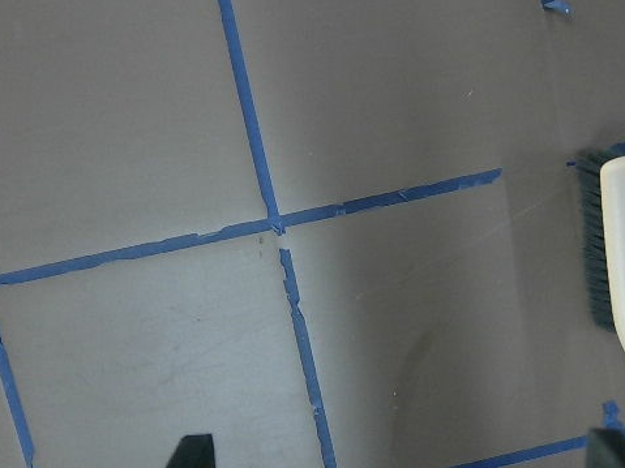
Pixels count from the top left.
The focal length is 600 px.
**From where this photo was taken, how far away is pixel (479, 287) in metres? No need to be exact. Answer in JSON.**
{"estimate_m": 0.49}

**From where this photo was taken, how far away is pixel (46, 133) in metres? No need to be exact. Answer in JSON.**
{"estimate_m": 0.48}

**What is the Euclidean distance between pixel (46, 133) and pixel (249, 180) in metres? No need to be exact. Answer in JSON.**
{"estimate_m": 0.16}

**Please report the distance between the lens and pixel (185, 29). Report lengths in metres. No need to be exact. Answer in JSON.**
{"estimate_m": 0.47}

